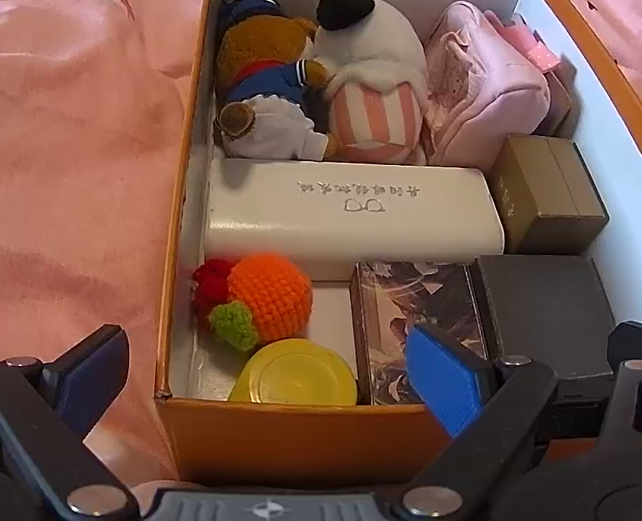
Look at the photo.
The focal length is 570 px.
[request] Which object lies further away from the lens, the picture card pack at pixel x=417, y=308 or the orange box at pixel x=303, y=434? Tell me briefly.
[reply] The picture card pack is further.
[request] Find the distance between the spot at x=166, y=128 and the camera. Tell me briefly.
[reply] The camera is 0.314m from the spot at x=166, y=128.
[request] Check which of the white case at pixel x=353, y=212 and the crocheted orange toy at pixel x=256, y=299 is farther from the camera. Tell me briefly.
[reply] The white case is further.
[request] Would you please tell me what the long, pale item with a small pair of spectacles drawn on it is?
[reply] It appears to be a glasses case.
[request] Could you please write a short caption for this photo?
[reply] Black gripper jaws with blue pads reach towards an open box of plush toys, cases and small boxes on pink fabric.
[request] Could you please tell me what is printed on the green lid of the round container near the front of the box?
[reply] The round container's lid is actually yellow rather than green, and no print can be made out on it.
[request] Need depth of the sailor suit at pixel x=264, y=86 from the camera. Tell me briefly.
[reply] Roughly 0.299m.
